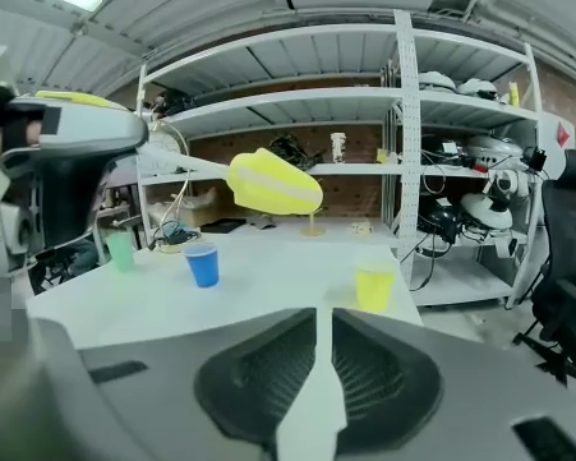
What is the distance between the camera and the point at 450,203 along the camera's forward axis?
0.925m

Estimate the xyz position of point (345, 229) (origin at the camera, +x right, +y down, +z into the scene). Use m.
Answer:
(0.387, -0.006, 1.266)

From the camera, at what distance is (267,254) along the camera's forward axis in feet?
1.760

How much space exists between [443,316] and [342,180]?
4.455ft

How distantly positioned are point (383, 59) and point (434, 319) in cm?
194.8

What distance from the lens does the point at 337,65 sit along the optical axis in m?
1.175

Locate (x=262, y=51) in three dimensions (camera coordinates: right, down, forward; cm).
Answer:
(-23.3, -120.7, 103.1)

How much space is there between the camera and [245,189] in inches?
6.44

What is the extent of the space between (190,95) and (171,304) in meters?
2.156

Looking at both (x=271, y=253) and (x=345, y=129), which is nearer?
(x=271, y=253)

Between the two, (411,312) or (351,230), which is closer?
(411,312)

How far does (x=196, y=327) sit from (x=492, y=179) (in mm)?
1416

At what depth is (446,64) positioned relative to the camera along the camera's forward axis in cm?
81.6

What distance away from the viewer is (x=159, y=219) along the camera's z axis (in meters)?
1.533

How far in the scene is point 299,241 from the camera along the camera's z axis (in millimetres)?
619

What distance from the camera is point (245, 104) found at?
3.324 feet

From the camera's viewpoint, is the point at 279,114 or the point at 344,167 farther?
the point at 279,114

